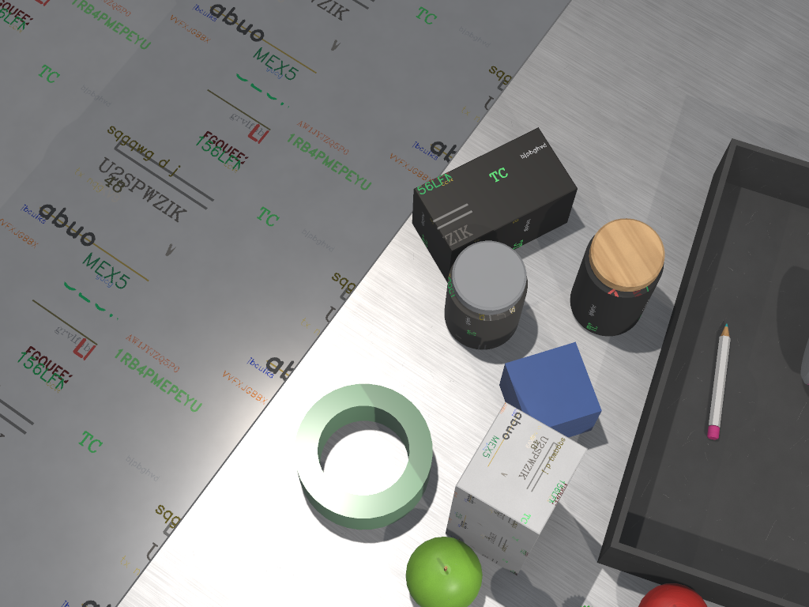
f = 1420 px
the block at pixel column 553, row 390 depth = 1176 mm.
distance from the jar at pixel column 617, row 277 to the block at pixel column 553, row 390 = 110 mm.
d(pixel column 264, row 399, pixel column 754, row 592) = 931 mm.
